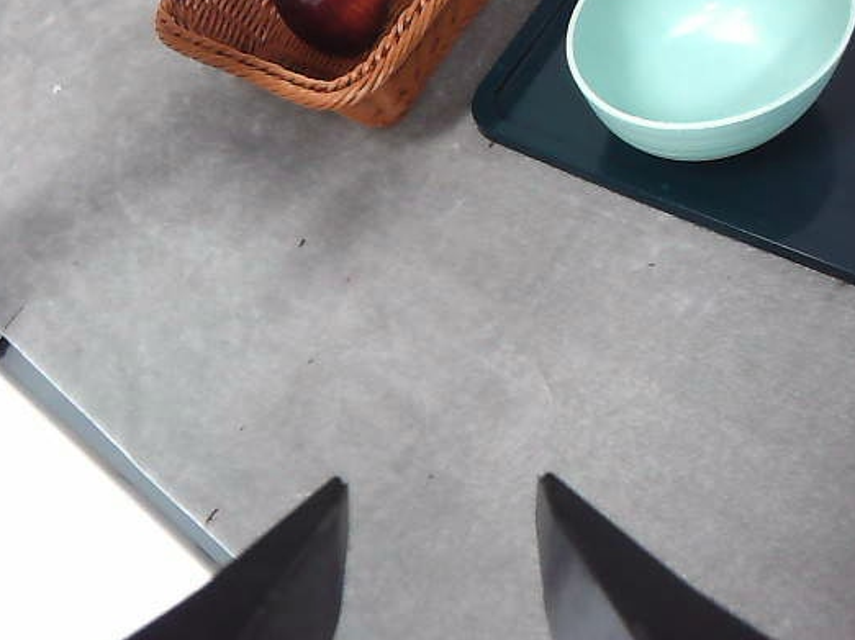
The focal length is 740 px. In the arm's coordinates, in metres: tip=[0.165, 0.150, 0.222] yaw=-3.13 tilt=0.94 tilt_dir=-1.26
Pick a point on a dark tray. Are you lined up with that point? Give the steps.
Dark tray: pixel (845, 195)
Spot straight below the gripper: (635, 638)
Error right in the image ~ 0.115 m
Error up in the image ~ 0.178 m
Image right, in the arm's axes = (cos(yaw), sin(yaw)) = (cos(-3.13), sin(-3.13)) = (-1.000, -0.012)
Image up, in the arm's axes = (-sin(yaw), cos(yaw)) = (0.012, -1.000)
Move = error right * image right + error up * image up = 0.115 * (-1.000, -0.012) + 0.178 * (0.012, -1.000) = (-0.113, -0.179) m
Goal = tip + move = (0.165, 0.150) + (-0.113, -0.179) = (0.052, -0.029) m
Distance to move = sqrt((-0.113)**2 + (-0.179)**2) = 0.212 m
Lined up (within 0.02 m)? 0.212 >= 0.02, so no
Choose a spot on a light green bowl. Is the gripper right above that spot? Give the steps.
Light green bowl: pixel (708, 38)
Spot straight below the gripper: (635, 638)
Error right in the image ~ 0.075 m
Error up in the image ~ 0.281 m
Image right, in the arm's axes = (cos(yaw), sin(yaw)) = (cos(-3.13), sin(-3.13)) = (-1.000, -0.012)
Image up, in the arm's axes = (-sin(yaw), cos(yaw)) = (0.012, -1.000)
Move = error right * image right + error up * image up = 0.075 * (-1.000, -0.012) + 0.281 * (0.012, -1.000) = (-0.072, -0.282) m
Goal = tip + move = (0.165, 0.150) + (-0.072, -0.282) = (0.093, -0.132) m
Distance to move = sqrt((-0.072)**2 + (-0.282)**2) = 0.291 m
Lined up (within 0.02 m)? 0.291 >= 0.02, so no
